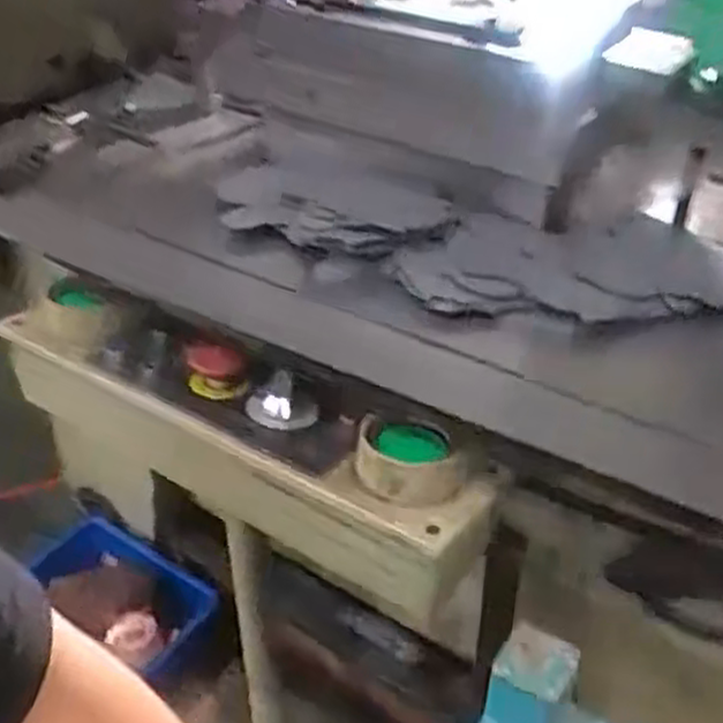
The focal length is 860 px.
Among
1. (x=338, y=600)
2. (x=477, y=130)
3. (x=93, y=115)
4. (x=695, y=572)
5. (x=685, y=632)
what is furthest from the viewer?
(x=338, y=600)

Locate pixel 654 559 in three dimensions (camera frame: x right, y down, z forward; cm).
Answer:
(27.5, 18.6, 80.1)

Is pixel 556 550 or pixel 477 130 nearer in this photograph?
pixel 556 550

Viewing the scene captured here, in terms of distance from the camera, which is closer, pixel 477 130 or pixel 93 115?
pixel 477 130

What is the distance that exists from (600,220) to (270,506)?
1.632 feet

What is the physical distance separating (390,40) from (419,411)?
43.6cm

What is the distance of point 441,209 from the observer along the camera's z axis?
0.966 metres

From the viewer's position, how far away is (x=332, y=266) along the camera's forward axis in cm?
88.6

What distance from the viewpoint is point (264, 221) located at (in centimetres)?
94.1

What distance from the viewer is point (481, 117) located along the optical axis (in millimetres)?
954

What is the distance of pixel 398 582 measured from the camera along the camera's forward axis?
72.9 centimetres

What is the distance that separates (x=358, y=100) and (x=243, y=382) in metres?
0.395

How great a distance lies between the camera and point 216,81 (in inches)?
48.07

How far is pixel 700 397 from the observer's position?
0.856 meters

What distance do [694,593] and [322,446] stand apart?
37.8 cm

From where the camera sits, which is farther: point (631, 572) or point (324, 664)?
point (324, 664)

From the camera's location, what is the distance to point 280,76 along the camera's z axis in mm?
1056

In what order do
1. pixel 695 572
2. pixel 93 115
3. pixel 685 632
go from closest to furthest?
pixel 695 572
pixel 685 632
pixel 93 115

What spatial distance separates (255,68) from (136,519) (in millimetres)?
820

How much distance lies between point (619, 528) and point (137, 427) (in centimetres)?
47.2

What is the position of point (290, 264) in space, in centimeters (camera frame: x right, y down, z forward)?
(-7.5, -10.2, 90.2)

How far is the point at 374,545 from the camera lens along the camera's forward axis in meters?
0.725

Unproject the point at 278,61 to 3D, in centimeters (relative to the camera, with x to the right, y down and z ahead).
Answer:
(-10.1, -36.4, 104.8)
